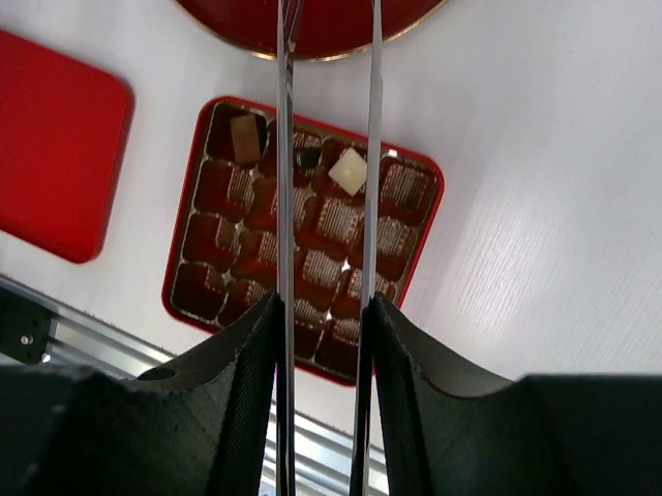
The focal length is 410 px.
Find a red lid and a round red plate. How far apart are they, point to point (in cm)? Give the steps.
Red lid: pixel (65, 111), depth ≈ 37.1 cm
Round red plate: pixel (336, 26), depth ≈ 30.8 cm
Gap in the image plane ≈ 25.4 cm
Depth gap = 37.1 − 30.8 = 6.3 cm
Total distance = √(gap in the image plane² + depth gap²) = √(25.4² + 6.3²) = 26.2 cm
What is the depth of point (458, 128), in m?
0.312
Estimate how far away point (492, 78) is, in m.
0.300
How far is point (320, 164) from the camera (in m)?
0.320
